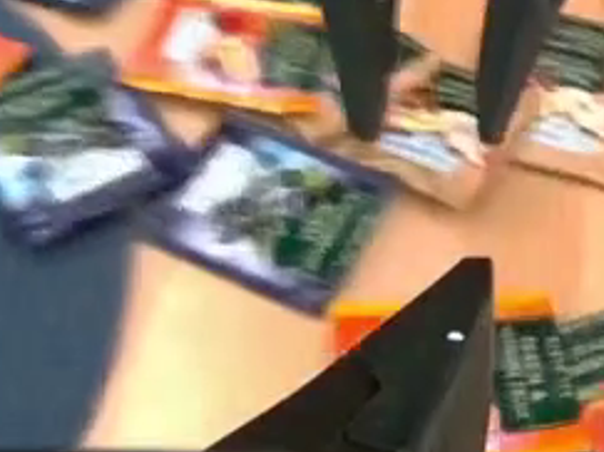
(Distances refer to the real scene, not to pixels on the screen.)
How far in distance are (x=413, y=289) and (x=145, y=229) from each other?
0.316 feet

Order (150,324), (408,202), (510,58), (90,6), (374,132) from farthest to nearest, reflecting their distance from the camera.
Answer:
(90,6) → (408,202) → (150,324) → (374,132) → (510,58)

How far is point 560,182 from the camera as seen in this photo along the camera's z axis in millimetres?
329

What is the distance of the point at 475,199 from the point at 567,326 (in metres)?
0.066

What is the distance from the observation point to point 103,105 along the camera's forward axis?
1.087 feet

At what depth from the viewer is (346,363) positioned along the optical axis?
2.92 inches

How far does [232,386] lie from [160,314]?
0.118 ft

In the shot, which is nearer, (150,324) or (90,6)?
(150,324)

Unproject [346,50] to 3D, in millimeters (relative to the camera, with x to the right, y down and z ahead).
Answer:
(11, -44, 201)

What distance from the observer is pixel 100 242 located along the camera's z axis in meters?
0.298

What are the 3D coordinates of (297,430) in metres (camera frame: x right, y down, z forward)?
(0.000, 0.015, 0.063)

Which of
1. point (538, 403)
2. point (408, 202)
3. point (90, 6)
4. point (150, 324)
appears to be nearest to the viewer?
point (538, 403)

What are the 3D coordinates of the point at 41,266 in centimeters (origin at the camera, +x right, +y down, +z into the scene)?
(-8.2, 1.2, 29.0)

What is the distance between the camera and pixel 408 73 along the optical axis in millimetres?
358

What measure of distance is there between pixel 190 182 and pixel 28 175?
53mm

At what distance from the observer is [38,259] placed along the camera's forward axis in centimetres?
29.2

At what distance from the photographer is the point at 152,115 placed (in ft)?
1.083

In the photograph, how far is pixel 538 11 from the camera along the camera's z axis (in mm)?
181

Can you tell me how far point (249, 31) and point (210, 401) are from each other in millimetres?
166

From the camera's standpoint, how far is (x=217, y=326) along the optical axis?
0.927 ft

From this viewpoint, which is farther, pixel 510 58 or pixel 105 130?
pixel 105 130

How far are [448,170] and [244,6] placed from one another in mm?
124

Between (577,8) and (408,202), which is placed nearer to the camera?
(408,202)
